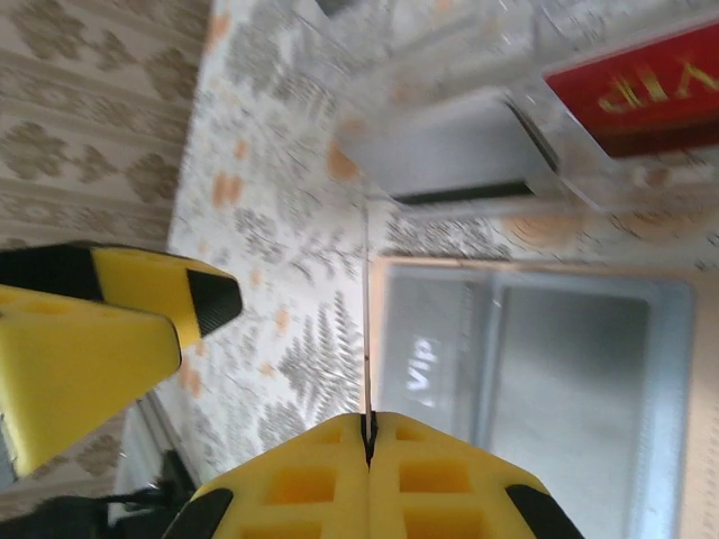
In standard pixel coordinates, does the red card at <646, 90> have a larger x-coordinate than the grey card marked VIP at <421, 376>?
yes
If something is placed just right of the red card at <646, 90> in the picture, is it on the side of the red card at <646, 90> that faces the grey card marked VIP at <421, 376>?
no
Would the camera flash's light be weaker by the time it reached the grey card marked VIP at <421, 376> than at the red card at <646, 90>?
yes
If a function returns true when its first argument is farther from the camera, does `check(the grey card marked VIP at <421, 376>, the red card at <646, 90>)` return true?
yes
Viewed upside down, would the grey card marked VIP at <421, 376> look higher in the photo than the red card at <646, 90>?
yes
